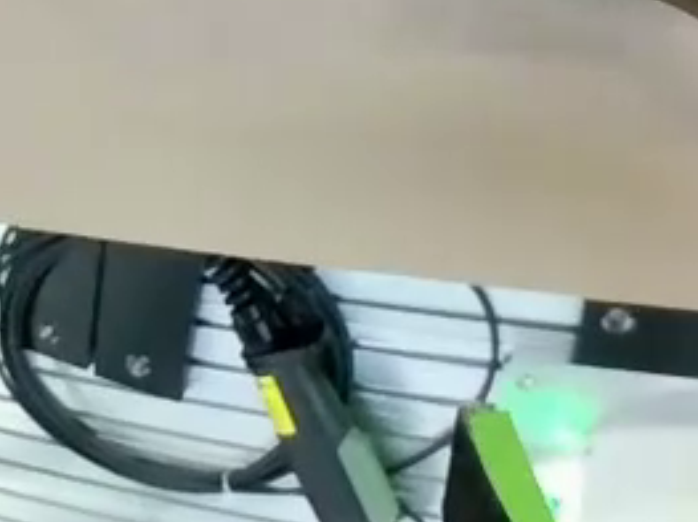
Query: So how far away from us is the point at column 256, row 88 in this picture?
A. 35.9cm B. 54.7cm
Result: A
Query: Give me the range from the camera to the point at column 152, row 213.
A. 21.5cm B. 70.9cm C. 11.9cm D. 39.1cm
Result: D
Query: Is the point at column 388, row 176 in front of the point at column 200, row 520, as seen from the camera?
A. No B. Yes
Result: B
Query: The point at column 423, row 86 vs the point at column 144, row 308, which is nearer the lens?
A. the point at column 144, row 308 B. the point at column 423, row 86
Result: B
